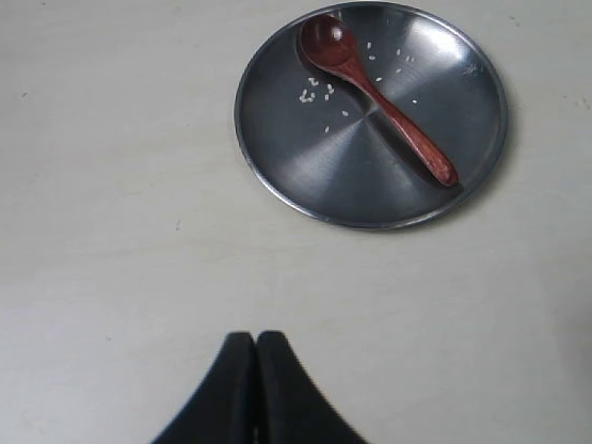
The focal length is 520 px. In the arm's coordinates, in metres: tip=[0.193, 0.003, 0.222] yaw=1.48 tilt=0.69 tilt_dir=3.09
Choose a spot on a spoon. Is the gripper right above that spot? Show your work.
Spoon: at (328, 43)
Going straight down, the gripper lands at: (262, 397)
Offset right in the image: about 0.055 m
Offset up in the image: about 0.276 m
Image right, in the arm's axes = (cos(yaw), sin(yaw)) = (cos(1.48), sin(1.48)) = (0.091, 0.996)
Image up, in the arm's axes = (-sin(yaw), cos(yaw)) = (-0.996, 0.091)
Move = offset right * image right + offset up * image up = 0.055 * (0.091, 0.996) + 0.276 * (-0.996, 0.091) = (-0.270, 0.080) m
Target = tip + move = (0.193, 0.003) + (-0.270, 0.080) = (-0.077, 0.083) m
Distance to move = sqrt((-0.270)^2 + 0.080^2) = 0.282 m
Lined up (within 0.02 m)? 0.282 >= 0.02, so no
